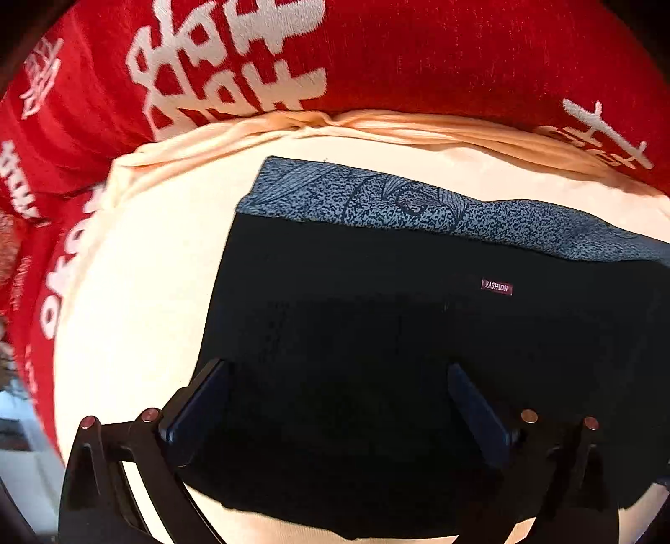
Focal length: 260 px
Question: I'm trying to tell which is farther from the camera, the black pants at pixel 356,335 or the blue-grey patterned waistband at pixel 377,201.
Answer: the blue-grey patterned waistband

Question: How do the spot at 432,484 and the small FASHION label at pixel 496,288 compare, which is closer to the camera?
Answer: the spot at 432,484

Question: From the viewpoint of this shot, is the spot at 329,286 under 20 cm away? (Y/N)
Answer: Y

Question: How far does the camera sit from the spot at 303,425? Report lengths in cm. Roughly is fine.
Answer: approx. 11 cm

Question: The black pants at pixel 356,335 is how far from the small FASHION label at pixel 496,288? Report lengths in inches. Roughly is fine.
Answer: approx. 3 in

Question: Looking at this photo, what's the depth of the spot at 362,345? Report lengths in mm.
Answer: approx. 116 mm

